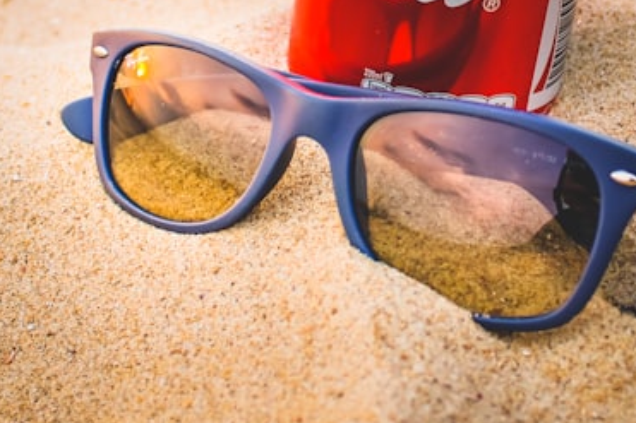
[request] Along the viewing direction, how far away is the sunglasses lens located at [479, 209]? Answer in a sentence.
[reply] The scene depth at the sunglasses lens located at [479, 209] is 28.2 cm.
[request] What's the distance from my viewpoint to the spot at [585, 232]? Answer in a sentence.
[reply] The distance between the lens and the spot at [585, 232] is 26.6 cm.
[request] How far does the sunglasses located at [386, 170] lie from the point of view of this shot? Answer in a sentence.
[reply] The z-distance from the camera to the sunglasses located at [386, 170] is 28.6 cm.
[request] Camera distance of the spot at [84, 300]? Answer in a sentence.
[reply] Measured from the camera, the spot at [84, 300] is 27.7 cm away.
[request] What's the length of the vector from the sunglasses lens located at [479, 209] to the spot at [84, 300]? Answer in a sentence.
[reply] The sunglasses lens located at [479, 209] and the spot at [84, 300] sit about 8.6 cm from each other.
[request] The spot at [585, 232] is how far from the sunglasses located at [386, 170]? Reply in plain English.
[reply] Straight-line distance, the sunglasses located at [386, 170] to the spot at [585, 232]: 4.7 cm.
